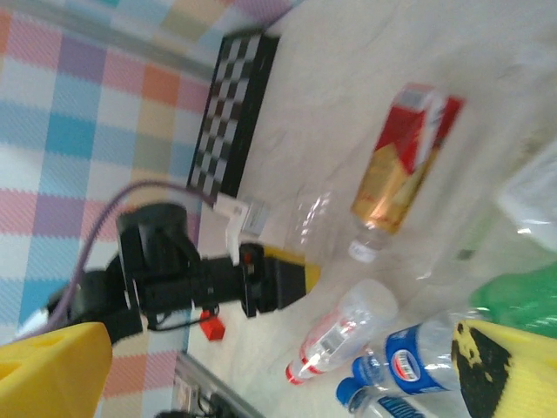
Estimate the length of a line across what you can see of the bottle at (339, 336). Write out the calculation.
Actual size ≈ 5.3 cm
Edges: (322, 317), (355, 354)
Size in pixels = √((355 - 322)² + (354 - 317)²) = 50 px
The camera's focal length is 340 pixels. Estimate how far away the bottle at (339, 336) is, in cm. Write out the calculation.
Depth = focal length · actual size / size in pixels = 340 · 5.3 / 50 = 36.0 cm
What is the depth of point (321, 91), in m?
0.523
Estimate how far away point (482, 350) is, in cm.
8.0
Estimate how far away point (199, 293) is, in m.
0.370
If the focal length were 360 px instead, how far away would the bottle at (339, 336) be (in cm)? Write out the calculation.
Depth = focal length · actual size / size in pixels = 360 · 5.3 / 50 = 38.2 cm
